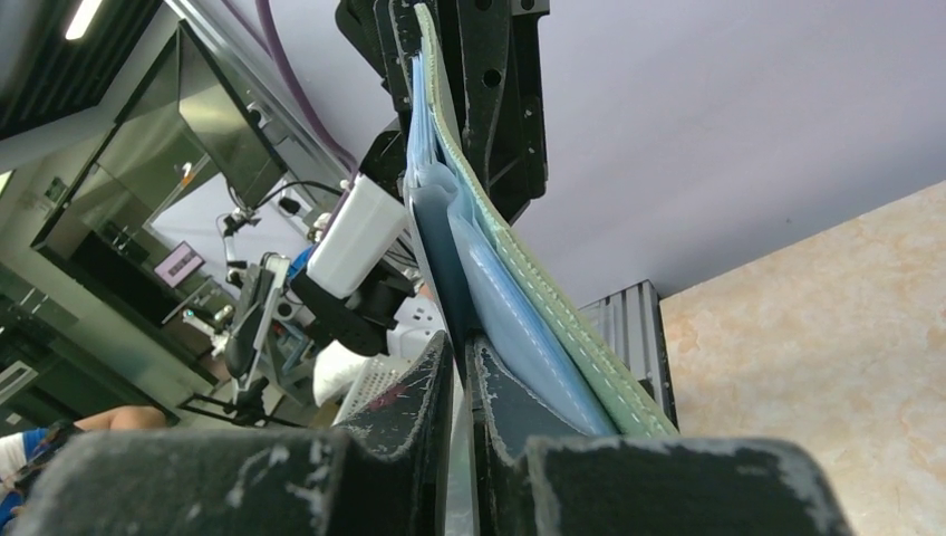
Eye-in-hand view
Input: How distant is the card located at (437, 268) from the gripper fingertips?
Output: 3.6 centimetres.
